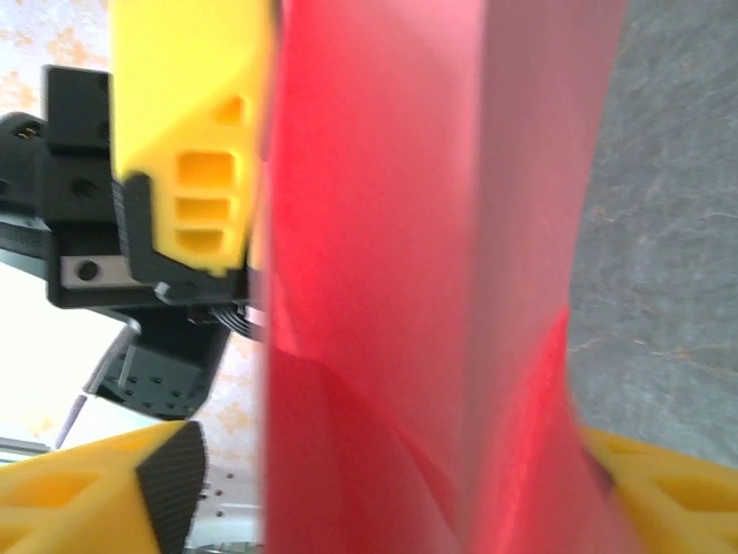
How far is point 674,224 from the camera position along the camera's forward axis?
0.348 meters

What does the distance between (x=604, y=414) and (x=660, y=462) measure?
352 millimetres

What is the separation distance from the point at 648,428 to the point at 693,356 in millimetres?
65

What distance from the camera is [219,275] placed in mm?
111

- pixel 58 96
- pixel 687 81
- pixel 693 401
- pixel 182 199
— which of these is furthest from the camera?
pixel 687 81

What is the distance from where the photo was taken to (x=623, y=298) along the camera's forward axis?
38.8cm

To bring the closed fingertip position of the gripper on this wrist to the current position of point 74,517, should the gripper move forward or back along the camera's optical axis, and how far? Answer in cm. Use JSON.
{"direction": "back", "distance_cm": 3.6}

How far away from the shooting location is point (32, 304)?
0.668m

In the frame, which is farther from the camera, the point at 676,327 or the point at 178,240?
the point at 676,327

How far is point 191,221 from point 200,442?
4.5cm

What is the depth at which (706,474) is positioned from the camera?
6.9cm

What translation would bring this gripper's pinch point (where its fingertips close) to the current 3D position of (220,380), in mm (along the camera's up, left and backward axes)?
(-115, 216, -539)

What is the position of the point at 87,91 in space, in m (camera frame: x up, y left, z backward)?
(0.051, 0.081, -0.127)

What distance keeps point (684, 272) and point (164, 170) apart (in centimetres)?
36.4

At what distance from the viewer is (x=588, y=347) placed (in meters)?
0.421

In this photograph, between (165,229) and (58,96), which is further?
(58,96)

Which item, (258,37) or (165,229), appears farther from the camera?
(165,229)

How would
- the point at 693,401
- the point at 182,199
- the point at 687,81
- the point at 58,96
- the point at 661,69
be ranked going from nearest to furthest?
the point at 182,199
the point at 58,96
the point at 693,401
the point at 687,81
the point at 661,69

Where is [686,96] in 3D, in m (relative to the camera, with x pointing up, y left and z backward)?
(0.145, -0.256, -0.365)

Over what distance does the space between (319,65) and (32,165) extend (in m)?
0.179

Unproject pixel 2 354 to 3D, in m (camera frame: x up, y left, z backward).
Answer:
(-0.126, 0.571, -0.687)

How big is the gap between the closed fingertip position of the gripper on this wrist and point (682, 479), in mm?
53

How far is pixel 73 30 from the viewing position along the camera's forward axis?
1.891 feet

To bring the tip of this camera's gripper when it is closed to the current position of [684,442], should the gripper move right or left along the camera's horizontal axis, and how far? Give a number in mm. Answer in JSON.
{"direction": "right", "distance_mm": 207}

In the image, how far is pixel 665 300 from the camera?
33.9 cm

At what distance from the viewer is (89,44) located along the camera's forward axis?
0.583 metres

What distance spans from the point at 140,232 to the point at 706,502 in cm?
11.1
